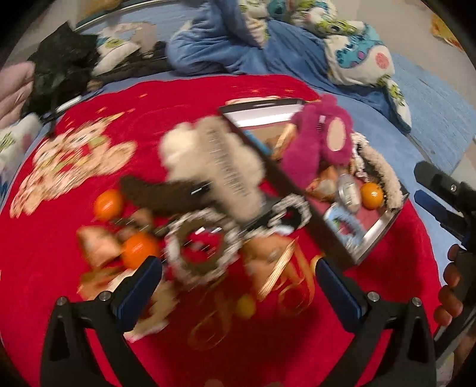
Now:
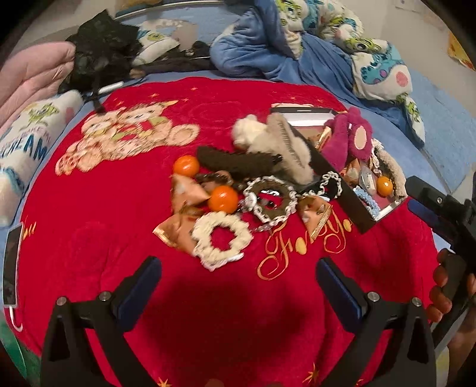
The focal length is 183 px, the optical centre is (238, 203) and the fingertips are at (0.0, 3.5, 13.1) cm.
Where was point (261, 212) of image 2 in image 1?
[186, 267]
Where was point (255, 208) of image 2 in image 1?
[178, 262]
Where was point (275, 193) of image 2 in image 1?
[218, 228]
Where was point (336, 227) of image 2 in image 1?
[299, 272]
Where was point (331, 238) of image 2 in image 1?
[290, 291]
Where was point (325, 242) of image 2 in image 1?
[281, 299]
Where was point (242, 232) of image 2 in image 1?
[162, 295]
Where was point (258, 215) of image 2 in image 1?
[183, 271]
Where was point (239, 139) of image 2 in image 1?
[165, 161]
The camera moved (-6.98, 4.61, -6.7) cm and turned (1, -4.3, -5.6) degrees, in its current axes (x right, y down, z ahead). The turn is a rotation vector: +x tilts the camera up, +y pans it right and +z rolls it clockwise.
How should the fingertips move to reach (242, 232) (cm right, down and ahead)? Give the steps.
In image 1: (162, 295)
Lens distortion: too large to triangulate
Depth by eye ≈ 20.3 cm
Right of the camera = (x - centre x) · depth / focal length = (242 - 238) · 20.3 / 183 = 0.4 cm
Down from the camera = (y - centre y) · depth / focal length = (232 - 203) · 20.3 / 183 = 3.2 cm
Offset = (right, down, depth) - fingertips = (0.4, 3.2, 20.3) - (0.0, 3.5, 13.1) = (0.4, -0.3, 7.2) cm
Between the fingers? no
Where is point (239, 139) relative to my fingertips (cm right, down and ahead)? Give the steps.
In image 1: (165, 161)
Lens distortion: too large to triangulate
Depth by eye ≈ 28.6 cm
Right of the camera ≈ 0.2 cm
Down from the camera ≈ -10.4 cm
Offset = (right, down, depth) - fingertips = (0.2, -10.4, 28.6) - (0.0, 3.5, 13.1) = (0.2, -13.9, 15.5) cm
Between the fingers? no
